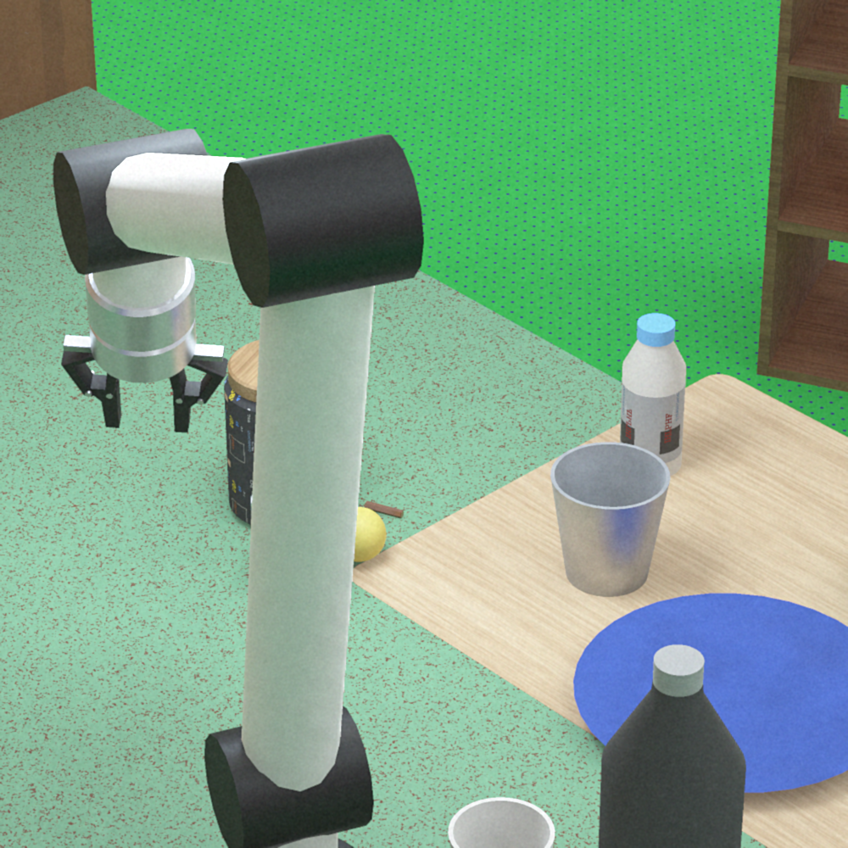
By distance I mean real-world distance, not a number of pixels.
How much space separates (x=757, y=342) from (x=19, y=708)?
200.3cm

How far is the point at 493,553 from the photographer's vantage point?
255.9 centimetres

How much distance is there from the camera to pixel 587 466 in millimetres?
2527

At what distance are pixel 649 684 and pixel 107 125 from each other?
1.01 meters

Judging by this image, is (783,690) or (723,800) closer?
(723,800)

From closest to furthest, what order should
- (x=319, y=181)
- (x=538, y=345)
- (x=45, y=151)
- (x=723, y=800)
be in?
(x=319, y=181) → (x=723, y=800) → (x=538, y=345) → (x=45, y=151)

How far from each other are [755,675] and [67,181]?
662 millimetres

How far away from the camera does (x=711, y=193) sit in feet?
14.97

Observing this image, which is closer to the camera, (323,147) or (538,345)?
(323,147)

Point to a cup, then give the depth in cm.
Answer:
(609, 515), 245.2 cm

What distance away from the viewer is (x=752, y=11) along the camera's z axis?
5.05 meters

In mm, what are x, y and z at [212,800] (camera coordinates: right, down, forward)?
(-141, 250, 2161)

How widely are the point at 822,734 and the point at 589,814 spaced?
0.19 meters

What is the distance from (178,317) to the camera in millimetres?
2195

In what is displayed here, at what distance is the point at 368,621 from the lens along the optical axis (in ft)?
8.15

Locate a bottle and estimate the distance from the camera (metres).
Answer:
(655,392), 2.598 metres

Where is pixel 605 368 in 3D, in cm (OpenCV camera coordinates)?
(23.4, -7.1, 418.1)

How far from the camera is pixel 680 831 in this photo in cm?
194.8

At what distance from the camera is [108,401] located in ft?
7.53
